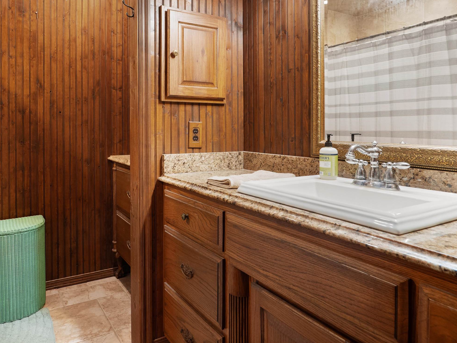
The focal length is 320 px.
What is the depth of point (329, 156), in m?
1.301
